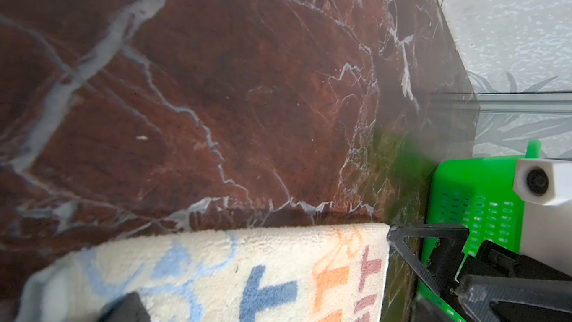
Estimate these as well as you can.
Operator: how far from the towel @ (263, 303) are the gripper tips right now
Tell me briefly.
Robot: Estimated at 4.9 centimetres.
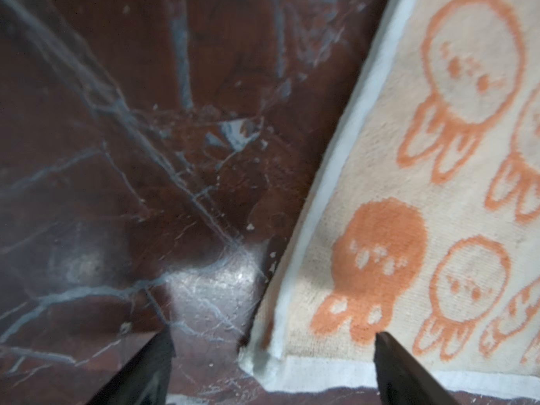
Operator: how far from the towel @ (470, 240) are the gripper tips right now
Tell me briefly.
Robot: Estimated at 10.9 centimetres.
